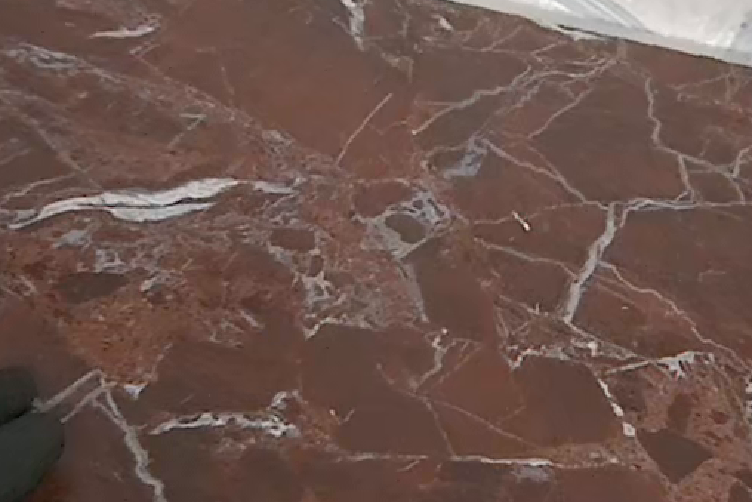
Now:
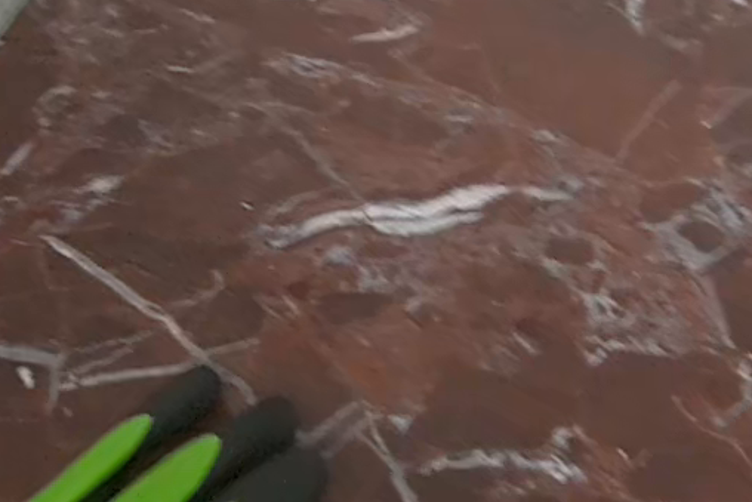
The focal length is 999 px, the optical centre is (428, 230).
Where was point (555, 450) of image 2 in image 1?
[274, 411]
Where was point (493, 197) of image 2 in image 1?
[224, 189]
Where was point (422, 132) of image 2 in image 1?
[159, 127]
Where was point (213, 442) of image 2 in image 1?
out of view
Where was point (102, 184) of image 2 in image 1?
out of view
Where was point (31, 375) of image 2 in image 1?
out of view
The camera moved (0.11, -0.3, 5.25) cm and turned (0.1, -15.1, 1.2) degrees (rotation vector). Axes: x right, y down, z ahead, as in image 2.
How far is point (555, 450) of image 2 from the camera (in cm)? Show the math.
Match in image 1: (274, 411)
Lens distortion: small, but non-square pixels can throw off triangulation
Estimated depth ~ 34.5 cm
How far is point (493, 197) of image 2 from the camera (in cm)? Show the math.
Match in image 1: (224, 189)
Lens distortion: small
With the camera's turn undone = (224, 189) rotated by (-0.1, 15.1, -1.2) degrees = (489, 193)
Disparity in x = 489 - 493 = -4 px, too small to triangulate
Estimated depth ~ 41.9 cm
